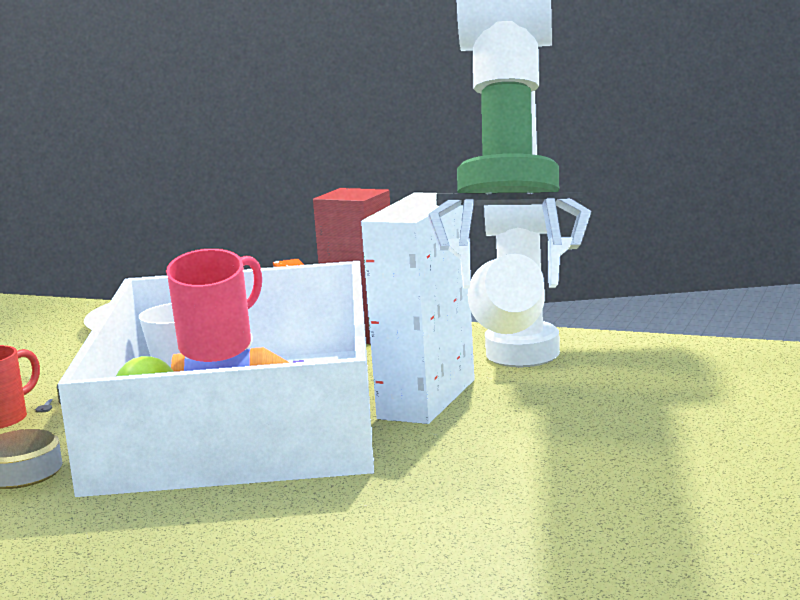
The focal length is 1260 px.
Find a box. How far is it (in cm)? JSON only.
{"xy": [416, 312], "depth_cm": 135.0}
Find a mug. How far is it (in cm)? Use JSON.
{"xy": [214, 306], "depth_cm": 135.1}
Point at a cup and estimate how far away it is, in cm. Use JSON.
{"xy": [507, 294], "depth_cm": 98.1}
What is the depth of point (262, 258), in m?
4.20
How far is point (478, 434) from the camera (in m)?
1.35
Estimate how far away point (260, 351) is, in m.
1.45
